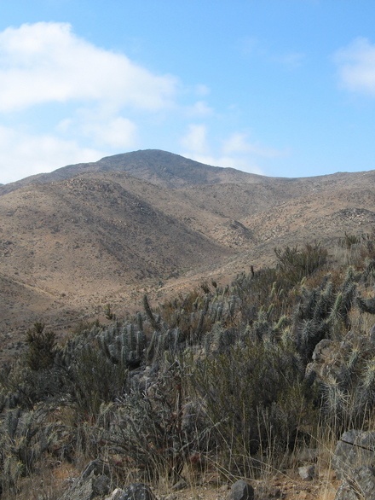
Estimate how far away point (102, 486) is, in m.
3.762
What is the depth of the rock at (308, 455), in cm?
384.1
